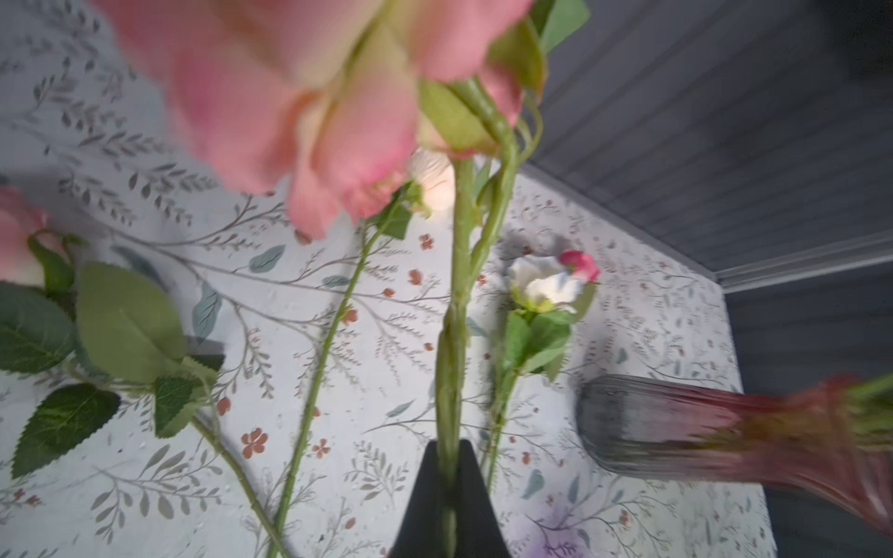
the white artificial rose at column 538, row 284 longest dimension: 3.0 inches.
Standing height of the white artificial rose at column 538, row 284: 2.8 inches.
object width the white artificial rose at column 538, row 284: 2.1 inches.
